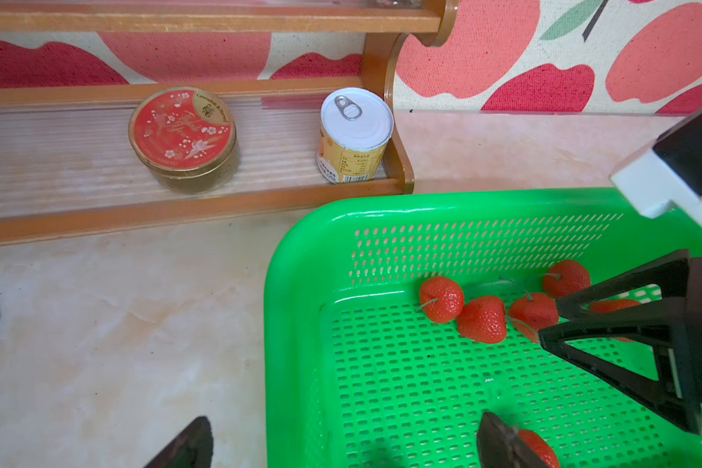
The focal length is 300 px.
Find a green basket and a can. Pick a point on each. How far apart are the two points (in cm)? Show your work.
Green basket: at (382, 388), depth ≈ 25.0 cm
Can: at (356, 129), depth ≈ 29.2 cm
Offset across the image ≈ 22.2 cm
Depth offset = 29.2 − 25.0 = 4.2 cm
Total distance = √(offset across the image² + depth offset²) = √(22.2² + 4.2²) = 22.6 cm
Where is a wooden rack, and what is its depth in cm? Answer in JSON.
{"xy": [264, 197], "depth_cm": 29.5}
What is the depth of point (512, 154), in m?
0.40
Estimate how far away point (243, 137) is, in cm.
35.6
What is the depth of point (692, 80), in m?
0.47
